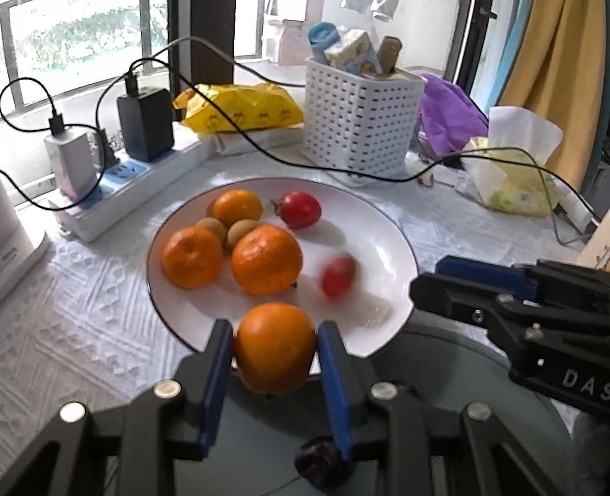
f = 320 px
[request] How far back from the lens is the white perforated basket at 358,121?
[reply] About 27.5 centimetres.
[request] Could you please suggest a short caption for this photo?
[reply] Gripper holding an orange fruit
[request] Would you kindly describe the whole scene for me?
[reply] A black gripper with blue-lined jaws holds an orange fruit in front of a white plate of orange, red and brownish fruit. The plate is on a table with a white textured cloth, and a dark round fruit lies on a grey round surface below. Behind are a power strip with chargers, a yellow packet, a white perforated basket and a window.
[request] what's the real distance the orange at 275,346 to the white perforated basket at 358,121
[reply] About 23.1 centimetres.
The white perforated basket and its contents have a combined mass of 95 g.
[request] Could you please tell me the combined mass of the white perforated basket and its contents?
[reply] The basket and its contents have a combined mass of 95 g.
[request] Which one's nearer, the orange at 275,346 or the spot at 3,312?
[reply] The orange at 275,346.
